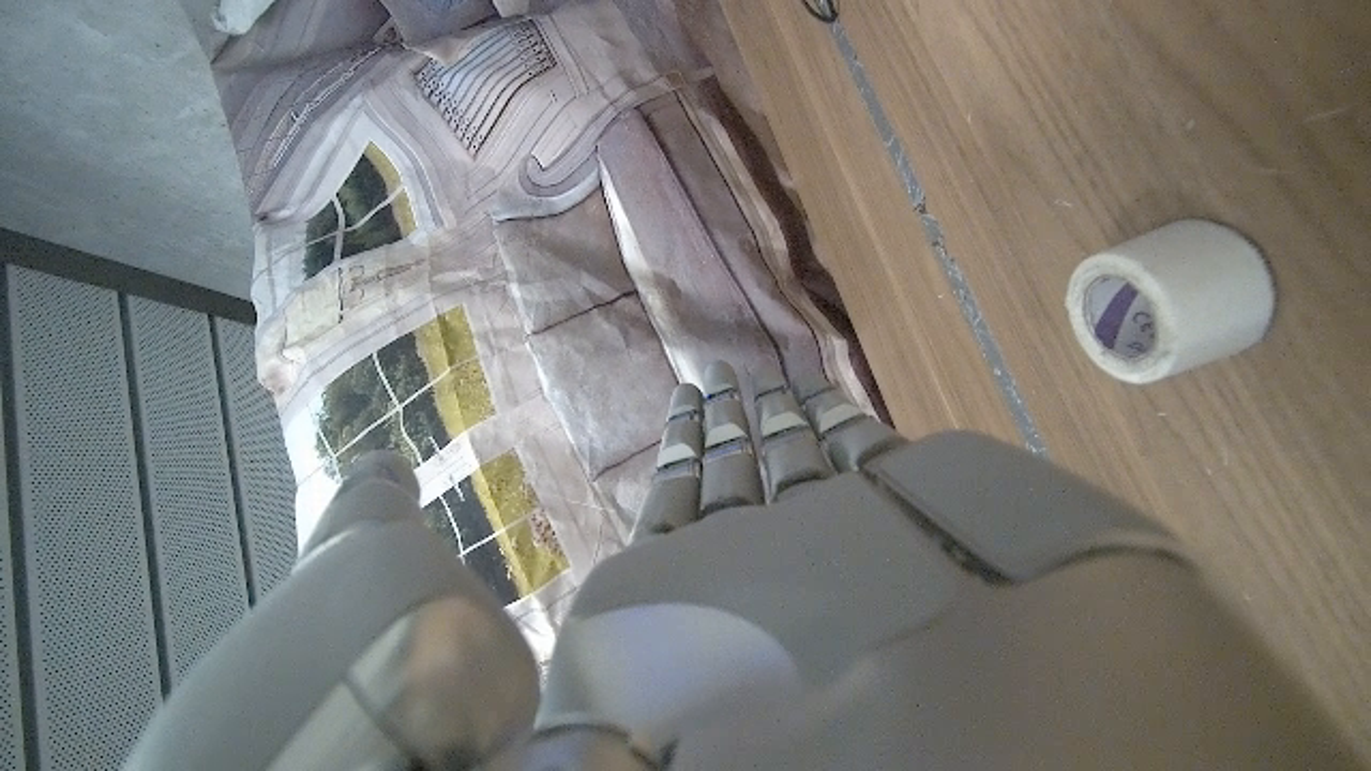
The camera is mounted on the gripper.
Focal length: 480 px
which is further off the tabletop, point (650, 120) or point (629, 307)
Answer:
point (629, 307)
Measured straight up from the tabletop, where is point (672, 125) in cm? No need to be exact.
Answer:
around 12 centimeters
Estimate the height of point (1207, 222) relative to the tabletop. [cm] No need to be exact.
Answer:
around 0 centimeters
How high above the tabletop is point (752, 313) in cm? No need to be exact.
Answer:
around 10 centimeters
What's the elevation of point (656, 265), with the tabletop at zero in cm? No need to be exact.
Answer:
around 20 centimeters
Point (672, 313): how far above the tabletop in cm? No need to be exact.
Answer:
around 20 centimeters
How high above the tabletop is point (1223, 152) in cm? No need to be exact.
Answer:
around 0 centimeters
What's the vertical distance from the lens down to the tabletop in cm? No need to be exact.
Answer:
around 14 centimeters
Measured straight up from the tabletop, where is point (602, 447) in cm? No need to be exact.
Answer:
around 33 centimeters
